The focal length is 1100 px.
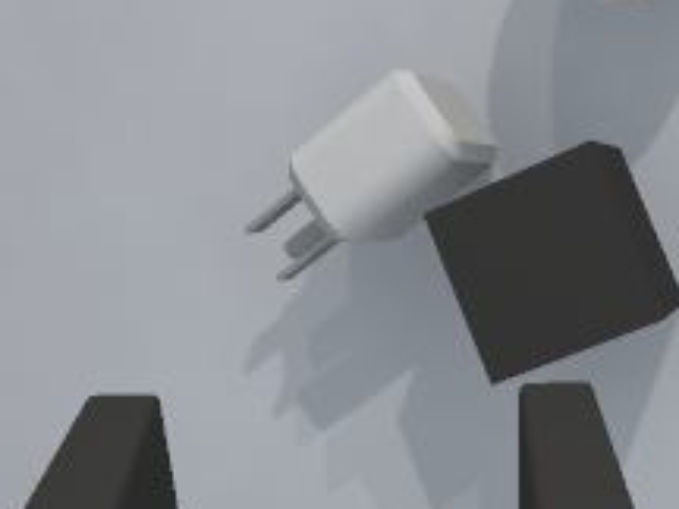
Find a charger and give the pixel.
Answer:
(381, 164)

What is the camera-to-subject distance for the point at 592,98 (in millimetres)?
237

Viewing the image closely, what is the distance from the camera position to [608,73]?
236mm

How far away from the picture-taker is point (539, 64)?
242 mm

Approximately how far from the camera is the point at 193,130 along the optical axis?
0.278 metres

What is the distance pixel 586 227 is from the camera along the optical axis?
204 millimetres

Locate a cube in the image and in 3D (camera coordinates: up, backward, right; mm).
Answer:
(554, 259), at (-1, -206, 41)
